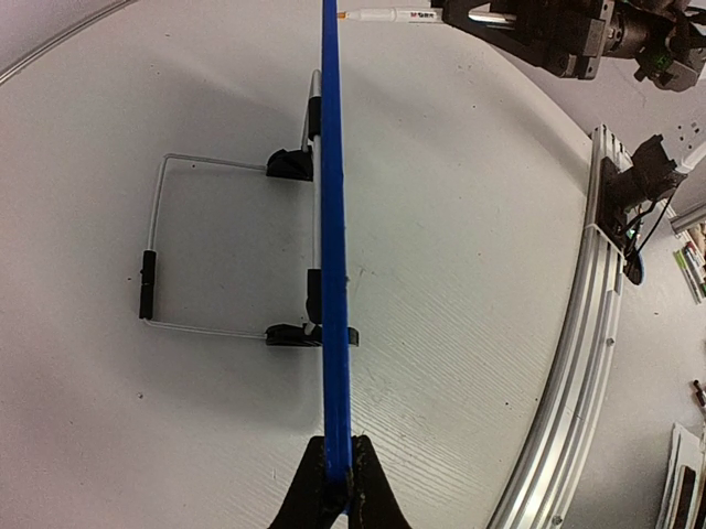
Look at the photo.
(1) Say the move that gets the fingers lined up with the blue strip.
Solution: The offset is 0.2 centimetres left and 3.0 centimetres up.
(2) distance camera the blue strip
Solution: I'd say 8.3 centimetres.
